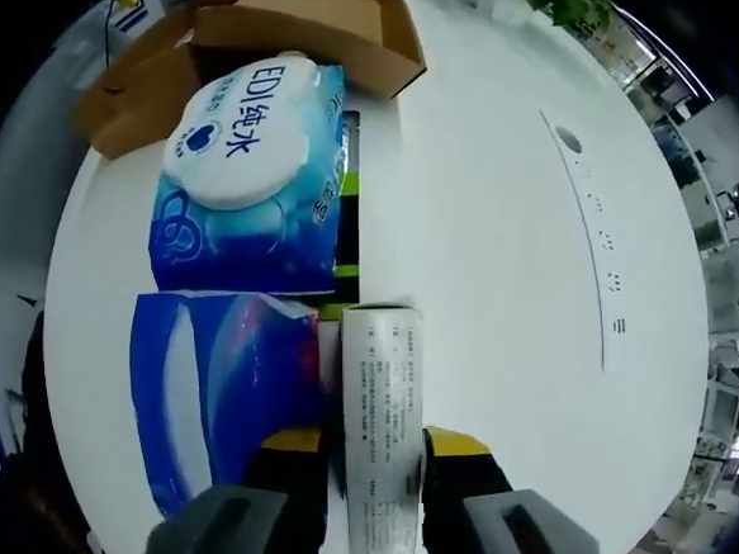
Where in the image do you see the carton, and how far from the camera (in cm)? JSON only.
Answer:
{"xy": [382, 432], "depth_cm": 7.9}

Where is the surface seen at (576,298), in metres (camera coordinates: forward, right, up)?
(0.169, 0.166, -0.013)

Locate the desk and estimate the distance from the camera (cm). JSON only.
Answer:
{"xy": [489, 228], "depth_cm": 17.2}

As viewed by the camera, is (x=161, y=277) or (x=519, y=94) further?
(x=519, y=94)

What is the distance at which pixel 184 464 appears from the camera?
0.067 m

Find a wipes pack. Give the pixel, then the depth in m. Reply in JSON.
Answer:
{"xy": [249, 179], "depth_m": 0.090}

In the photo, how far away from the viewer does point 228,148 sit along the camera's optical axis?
0.092 m

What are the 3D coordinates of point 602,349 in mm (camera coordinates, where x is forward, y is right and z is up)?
(162, 205, -57)

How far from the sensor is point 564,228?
18.3 cm

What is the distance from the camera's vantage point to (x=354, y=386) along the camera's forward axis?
8.3 centimetres

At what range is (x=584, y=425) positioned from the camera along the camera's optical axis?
144 mm

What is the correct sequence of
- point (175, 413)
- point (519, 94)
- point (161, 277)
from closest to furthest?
1. point (175, 413)
2. point (161, 277)
3. point (519, 94)

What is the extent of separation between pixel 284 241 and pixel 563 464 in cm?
25.6

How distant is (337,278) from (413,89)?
192 millimetres

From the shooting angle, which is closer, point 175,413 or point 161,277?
point 175,413

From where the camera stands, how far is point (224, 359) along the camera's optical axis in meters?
0.082

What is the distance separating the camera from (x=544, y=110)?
226mm

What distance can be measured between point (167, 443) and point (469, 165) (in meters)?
0.246

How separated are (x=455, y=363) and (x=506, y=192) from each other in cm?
13.5

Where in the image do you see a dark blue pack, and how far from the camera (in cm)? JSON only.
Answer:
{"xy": [224, 387], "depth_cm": 8.0}

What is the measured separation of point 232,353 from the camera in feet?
0.274
